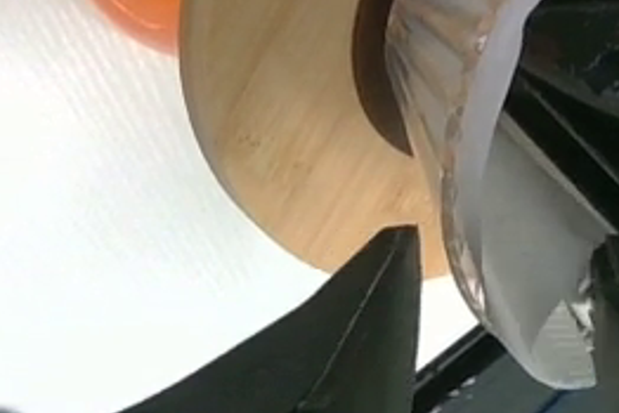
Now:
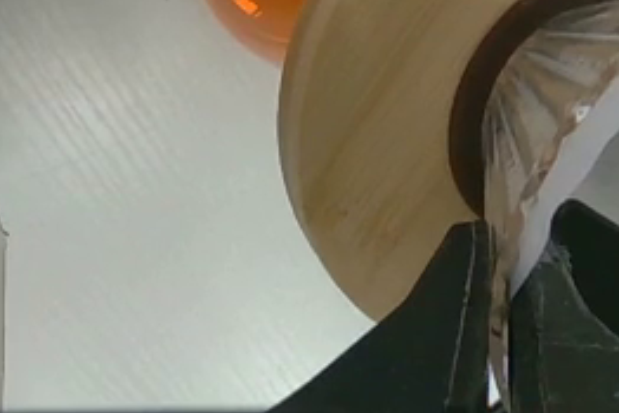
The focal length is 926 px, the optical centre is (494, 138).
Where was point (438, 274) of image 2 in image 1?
on the gripper
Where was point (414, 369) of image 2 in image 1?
on the gripper
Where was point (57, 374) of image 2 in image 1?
out of view
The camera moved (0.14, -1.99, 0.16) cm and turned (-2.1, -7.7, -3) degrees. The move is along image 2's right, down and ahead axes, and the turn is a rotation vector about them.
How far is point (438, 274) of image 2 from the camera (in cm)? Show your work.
In image 1: it moves with the camera, so can't triangulate
Depth by eye ≈ 12.1 cm
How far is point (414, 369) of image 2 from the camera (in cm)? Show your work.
In image 1: it moves with the camera, so can't triangulate
Depth by eye ≈ 8.9 cm
